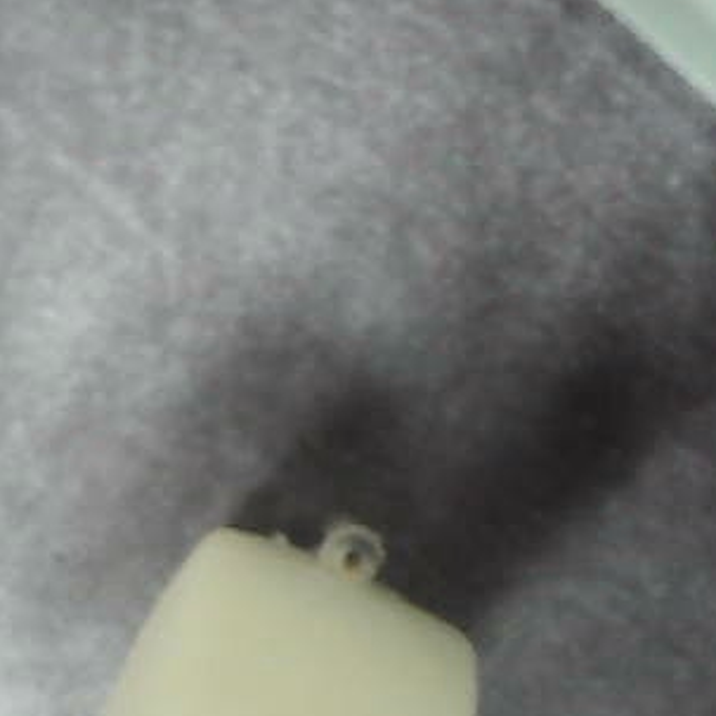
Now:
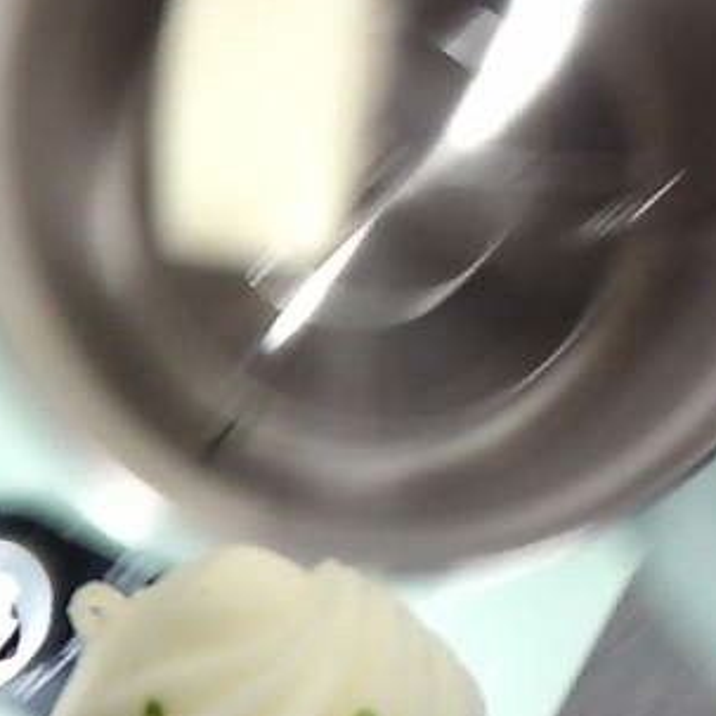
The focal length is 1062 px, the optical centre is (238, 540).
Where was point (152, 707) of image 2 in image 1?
moved
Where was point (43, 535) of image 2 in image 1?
out of view
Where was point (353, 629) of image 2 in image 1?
moved
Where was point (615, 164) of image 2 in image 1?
out of view
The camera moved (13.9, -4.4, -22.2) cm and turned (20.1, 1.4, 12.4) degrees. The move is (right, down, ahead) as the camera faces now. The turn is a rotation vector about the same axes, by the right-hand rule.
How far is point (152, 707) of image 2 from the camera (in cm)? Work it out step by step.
Same point in image 1: it moved, so can't triangulate
Depth ≈ 10.4 cm
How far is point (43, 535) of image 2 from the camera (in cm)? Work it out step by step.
Same point in image 1: out of view, so can't triangulate
Depth ≈ 26.1 cm
